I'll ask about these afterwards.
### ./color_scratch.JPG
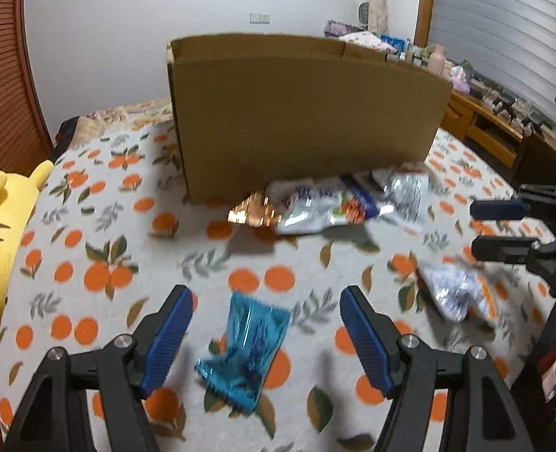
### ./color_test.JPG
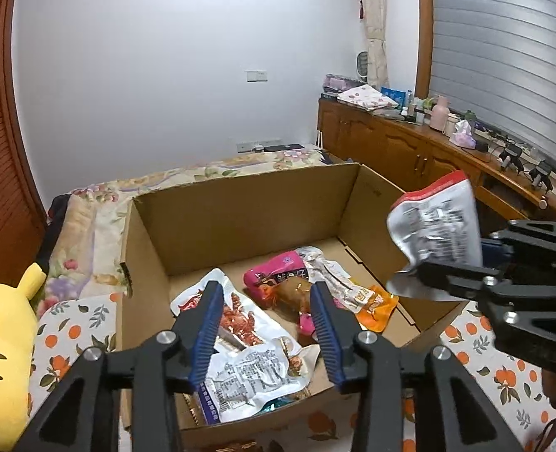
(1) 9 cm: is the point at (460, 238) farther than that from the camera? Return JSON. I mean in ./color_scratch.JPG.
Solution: {"result": true}
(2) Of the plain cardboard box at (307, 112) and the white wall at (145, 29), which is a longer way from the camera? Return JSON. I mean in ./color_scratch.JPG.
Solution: {"result": "white wall"}
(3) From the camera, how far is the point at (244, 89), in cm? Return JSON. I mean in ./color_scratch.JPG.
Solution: {"result_cm": 15.4}
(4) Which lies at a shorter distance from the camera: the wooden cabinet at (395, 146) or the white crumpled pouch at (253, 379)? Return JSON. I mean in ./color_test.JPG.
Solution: {"result": "white crumpled pouch"}
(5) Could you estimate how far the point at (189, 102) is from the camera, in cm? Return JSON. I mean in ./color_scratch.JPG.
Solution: {"result_cm": 14.8}
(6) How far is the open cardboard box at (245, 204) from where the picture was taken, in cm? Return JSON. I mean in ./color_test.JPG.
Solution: {"result_cm": 31.0}
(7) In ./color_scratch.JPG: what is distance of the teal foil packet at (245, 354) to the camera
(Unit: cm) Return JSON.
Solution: {"result_cm": 11.6}
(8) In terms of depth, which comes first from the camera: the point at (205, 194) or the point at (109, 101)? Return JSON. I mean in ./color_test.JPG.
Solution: {"result": "point at (205, 194)"}
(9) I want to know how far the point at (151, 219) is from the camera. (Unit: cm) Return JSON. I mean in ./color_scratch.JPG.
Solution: {"result_cm": 19.9}
